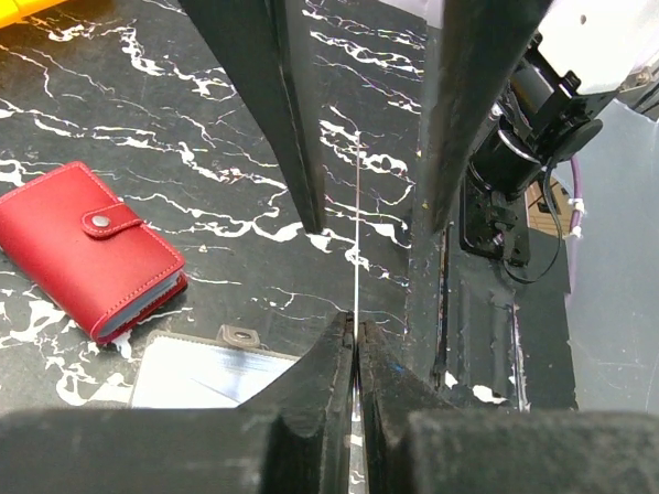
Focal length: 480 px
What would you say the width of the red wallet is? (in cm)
7.1 centimeters
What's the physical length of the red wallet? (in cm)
10.9 centimeters
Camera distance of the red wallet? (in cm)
28.9 centimeters
